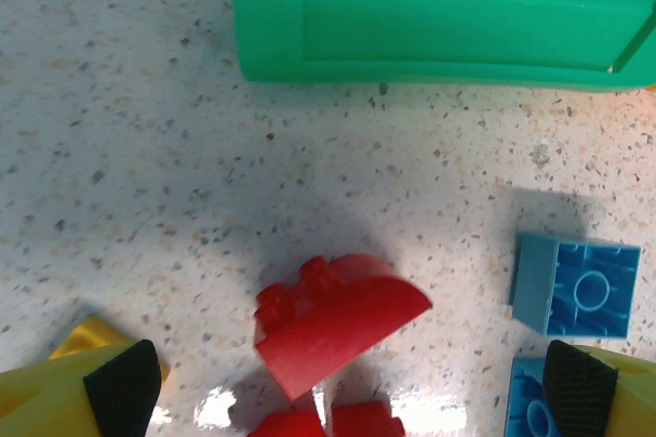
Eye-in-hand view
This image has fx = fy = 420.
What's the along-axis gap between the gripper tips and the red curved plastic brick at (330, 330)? 2.1 cm.
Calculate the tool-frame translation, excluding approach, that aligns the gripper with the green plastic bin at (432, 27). 1.9 cm to the right, 6.6 cm up.
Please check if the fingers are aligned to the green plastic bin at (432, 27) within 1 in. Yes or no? No.
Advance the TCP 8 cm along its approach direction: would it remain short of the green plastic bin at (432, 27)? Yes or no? No.
